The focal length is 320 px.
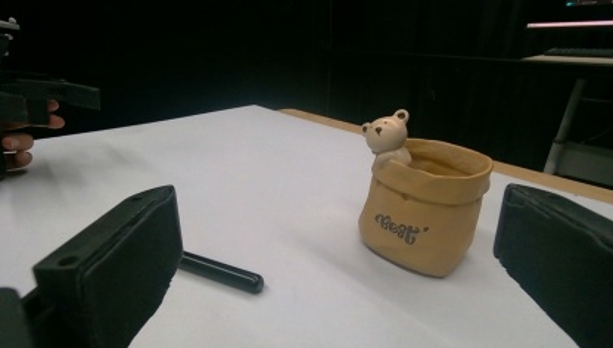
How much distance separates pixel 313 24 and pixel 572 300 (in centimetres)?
145.5

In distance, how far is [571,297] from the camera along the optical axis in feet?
0.221

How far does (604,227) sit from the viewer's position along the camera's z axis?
6.5 centimetres

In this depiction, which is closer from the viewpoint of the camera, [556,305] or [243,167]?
[556,305]

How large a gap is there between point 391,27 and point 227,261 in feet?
4.870

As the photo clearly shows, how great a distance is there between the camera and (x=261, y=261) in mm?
237

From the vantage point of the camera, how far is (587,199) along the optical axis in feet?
1.095

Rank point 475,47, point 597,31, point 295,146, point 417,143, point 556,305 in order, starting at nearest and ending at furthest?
point 556,305, point 417,143, point 295,146, point 597,31, point 475,47

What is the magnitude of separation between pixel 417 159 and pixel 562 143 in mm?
1514

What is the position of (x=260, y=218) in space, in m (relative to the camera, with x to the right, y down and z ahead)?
(-0.042, 0.041, 0.291)

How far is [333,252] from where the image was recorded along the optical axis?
9.74 inches

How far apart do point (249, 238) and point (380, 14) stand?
1450 millimetres

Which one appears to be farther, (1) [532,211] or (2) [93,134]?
(2) [93,134]

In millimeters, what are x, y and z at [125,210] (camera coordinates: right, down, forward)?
(-38, 8, 68)

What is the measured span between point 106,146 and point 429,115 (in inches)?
60.20

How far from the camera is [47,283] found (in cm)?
4.9

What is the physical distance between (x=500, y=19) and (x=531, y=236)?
6.738 ft

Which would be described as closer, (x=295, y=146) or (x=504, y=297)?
(x=504, y=297)

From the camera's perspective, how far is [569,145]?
139.5 centimetres

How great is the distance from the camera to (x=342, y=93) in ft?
5.166

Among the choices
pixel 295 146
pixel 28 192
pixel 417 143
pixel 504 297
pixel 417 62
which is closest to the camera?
pixel 504 297

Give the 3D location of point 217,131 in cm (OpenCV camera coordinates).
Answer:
(-15.1, -7.1, 54.3)

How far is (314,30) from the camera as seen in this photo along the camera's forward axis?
4.560 feet
